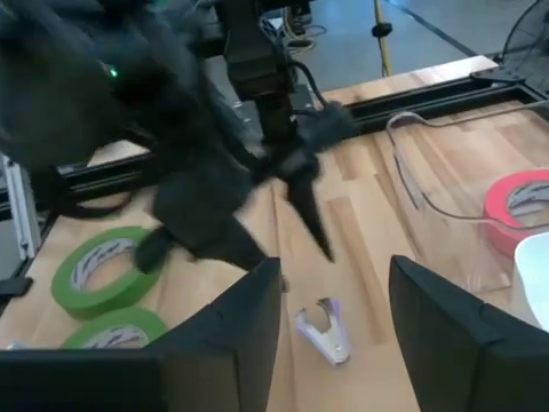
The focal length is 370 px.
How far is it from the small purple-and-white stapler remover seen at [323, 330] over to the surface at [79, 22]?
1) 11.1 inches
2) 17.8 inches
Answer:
1)
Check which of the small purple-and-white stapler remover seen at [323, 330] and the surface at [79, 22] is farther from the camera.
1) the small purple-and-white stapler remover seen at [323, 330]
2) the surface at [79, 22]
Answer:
1)
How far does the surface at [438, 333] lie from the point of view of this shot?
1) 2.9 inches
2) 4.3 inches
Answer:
1)
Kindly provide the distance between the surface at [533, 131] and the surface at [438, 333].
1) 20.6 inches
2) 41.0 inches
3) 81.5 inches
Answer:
1)
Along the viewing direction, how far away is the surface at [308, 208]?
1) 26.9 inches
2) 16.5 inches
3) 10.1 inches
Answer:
3)
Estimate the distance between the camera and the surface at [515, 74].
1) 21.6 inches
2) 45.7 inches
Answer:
1)
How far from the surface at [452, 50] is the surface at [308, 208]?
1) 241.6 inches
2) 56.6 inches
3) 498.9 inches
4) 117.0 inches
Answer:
4)
